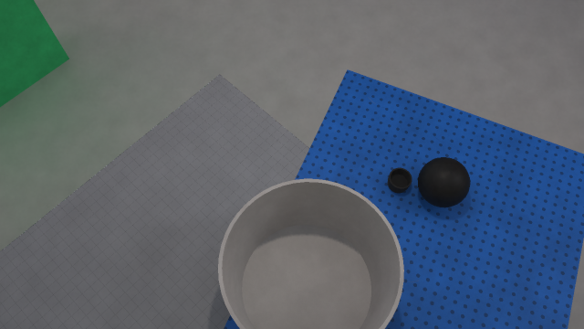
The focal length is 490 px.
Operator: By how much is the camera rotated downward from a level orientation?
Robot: Approx. 64°
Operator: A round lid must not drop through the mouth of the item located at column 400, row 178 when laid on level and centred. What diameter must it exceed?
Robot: Approx. 2.7cm
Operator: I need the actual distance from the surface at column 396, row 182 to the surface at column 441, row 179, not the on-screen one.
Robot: Approx. 7.5cm
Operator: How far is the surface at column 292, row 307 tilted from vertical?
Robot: Approx. 90°
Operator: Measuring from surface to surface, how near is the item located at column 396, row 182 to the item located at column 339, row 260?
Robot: Approx. 8.8cm
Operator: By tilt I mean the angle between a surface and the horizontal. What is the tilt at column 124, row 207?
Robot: Approx. 0°
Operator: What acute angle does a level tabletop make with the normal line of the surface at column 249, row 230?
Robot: Approx. 7°
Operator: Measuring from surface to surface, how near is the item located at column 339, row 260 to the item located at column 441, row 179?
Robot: Approx. 10.0cm
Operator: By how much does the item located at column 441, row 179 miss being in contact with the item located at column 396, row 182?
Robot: Approx. 0.8cm
